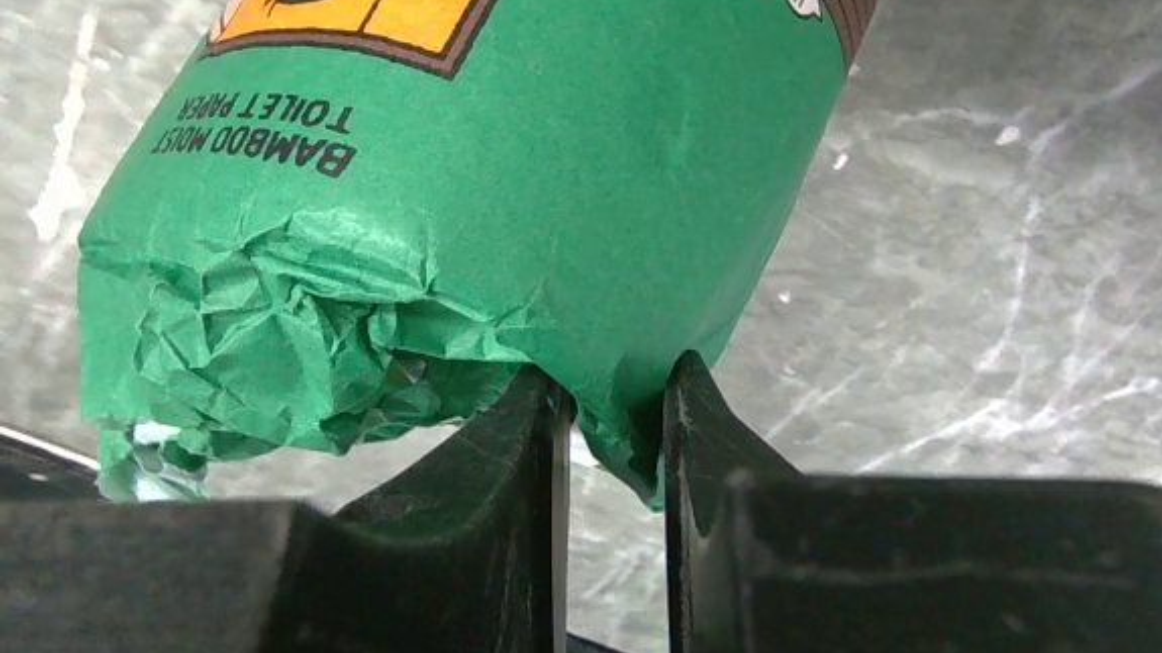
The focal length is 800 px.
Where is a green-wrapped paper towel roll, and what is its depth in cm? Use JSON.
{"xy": [500, 118], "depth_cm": 10.8}
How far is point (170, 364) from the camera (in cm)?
10.7
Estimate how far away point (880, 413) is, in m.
0.39
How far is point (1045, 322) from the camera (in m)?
0.37
